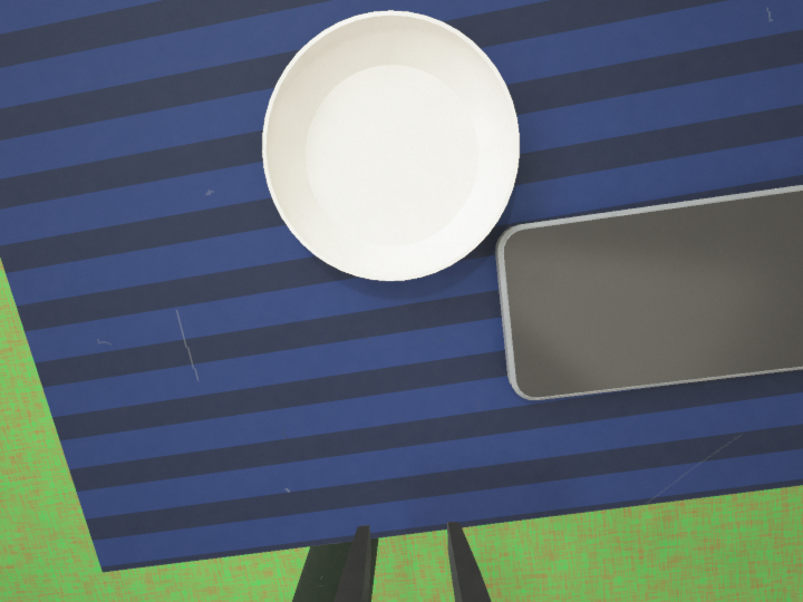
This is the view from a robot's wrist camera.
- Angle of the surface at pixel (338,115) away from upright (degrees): 90
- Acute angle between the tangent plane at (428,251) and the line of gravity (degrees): 53
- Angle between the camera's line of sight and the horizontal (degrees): 80
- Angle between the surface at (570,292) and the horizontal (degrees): 0
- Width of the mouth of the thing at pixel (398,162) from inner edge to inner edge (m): 0.091
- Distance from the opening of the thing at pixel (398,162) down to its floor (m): 0.011
